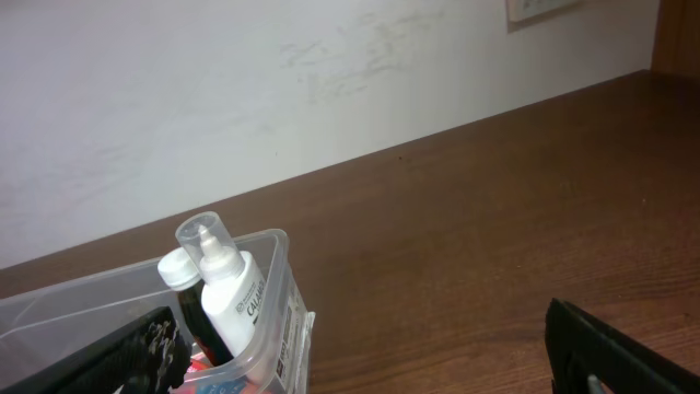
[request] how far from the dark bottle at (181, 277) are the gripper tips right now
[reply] 20.5 centimetres
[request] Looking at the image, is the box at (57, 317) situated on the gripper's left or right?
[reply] Left
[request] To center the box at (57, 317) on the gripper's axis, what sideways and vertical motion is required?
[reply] Left 27.6 centimetres, then down 17.2 centimetres
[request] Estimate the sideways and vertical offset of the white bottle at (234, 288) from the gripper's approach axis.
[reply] Left 7.8 centimetres, then down 8.9 centimetres
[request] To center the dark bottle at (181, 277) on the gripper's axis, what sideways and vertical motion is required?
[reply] Left 12.2 centimetres, then down 9.0 centimetres
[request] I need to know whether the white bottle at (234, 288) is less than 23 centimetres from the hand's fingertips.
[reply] Yes
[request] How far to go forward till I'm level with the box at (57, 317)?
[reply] 18.1 centimetres
